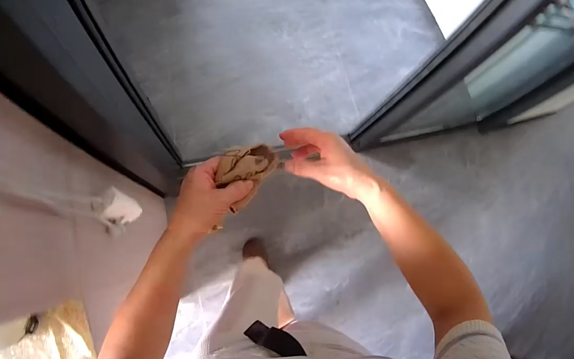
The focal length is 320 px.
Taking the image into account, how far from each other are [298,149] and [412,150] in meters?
1.039

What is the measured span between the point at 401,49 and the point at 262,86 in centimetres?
71.6

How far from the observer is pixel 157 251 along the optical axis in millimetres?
333

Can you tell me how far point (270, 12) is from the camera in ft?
4.480

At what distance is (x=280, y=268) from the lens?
3.933ft

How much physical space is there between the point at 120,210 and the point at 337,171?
422 mm

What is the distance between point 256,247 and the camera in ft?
3.909

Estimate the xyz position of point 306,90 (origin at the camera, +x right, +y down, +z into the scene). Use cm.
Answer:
(8.6, -37.4, 133.1)

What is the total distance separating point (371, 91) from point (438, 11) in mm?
622

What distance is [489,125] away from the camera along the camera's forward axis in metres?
1.406

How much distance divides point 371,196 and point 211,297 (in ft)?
3.155

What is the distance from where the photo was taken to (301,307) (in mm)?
1165

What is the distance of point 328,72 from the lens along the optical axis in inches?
53.67

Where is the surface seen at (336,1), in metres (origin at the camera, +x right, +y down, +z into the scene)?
(0.261, -0.851, 1.388)

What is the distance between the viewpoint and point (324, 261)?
126.4cm

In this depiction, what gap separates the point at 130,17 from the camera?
1252 mm

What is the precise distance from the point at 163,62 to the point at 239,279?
3.243 ft

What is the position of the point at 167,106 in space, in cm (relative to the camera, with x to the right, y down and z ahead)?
(-48.5, -29.4, 122.6)
